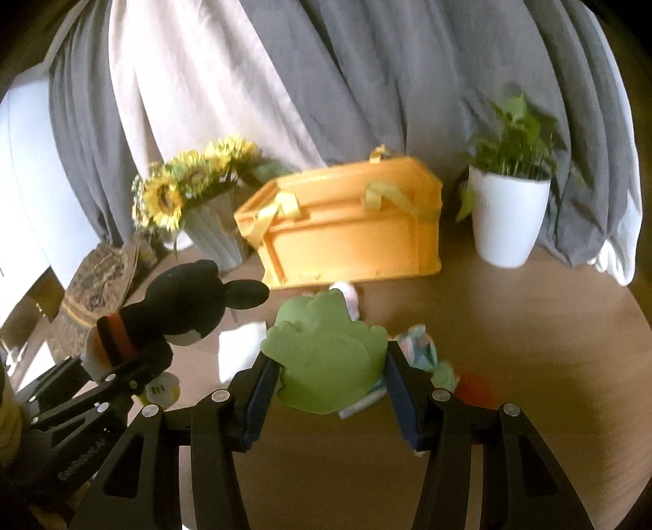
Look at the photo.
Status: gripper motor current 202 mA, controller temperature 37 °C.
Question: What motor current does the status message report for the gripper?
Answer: The gripper motor current is 202 mA.

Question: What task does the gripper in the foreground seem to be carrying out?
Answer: picking up a green item

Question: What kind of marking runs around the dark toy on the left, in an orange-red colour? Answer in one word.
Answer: Stripe

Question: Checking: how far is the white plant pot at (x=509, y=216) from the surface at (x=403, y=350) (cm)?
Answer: 24.6 cm.

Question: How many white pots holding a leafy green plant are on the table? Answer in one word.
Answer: One

